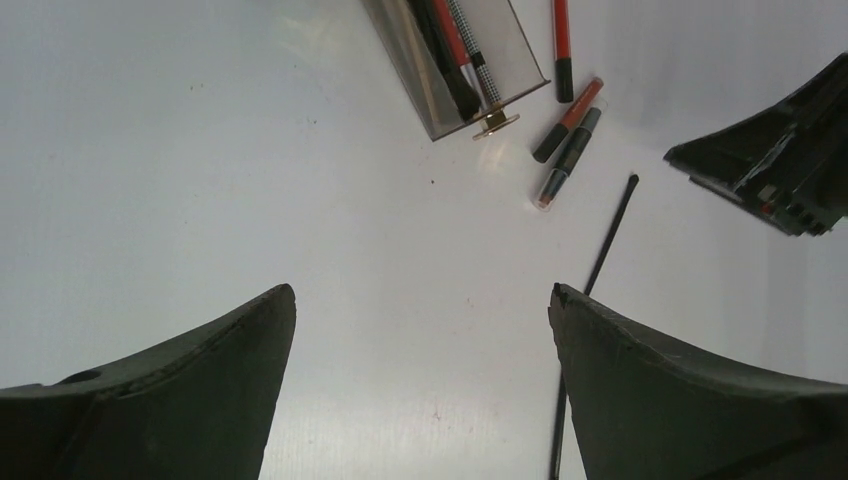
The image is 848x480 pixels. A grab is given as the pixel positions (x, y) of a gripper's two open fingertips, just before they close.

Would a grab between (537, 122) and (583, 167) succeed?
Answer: Yes

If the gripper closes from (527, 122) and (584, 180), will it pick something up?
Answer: Yes

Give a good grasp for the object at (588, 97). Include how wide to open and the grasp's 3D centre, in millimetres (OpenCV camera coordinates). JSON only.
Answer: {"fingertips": [[542, 119], [585, 157]], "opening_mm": 57, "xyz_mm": [128, -95, 395]}

